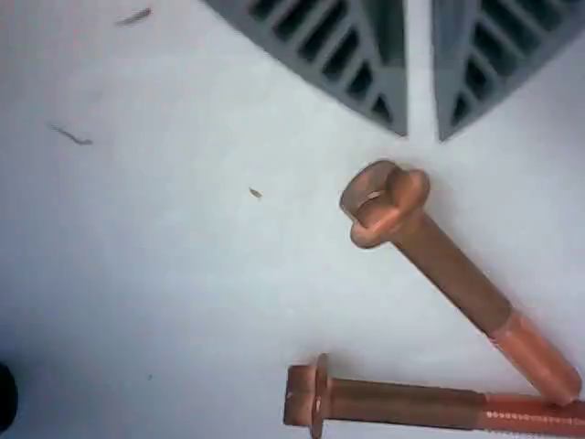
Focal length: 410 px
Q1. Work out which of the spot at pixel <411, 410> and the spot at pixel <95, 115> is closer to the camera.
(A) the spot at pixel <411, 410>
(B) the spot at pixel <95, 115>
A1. A

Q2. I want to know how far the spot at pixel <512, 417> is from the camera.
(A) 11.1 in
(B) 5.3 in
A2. B

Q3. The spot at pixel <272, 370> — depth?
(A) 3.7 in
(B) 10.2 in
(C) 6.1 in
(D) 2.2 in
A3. C

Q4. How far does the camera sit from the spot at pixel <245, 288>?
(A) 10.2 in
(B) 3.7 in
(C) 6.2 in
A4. C

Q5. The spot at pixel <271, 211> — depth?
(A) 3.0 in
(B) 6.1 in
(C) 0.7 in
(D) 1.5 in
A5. B

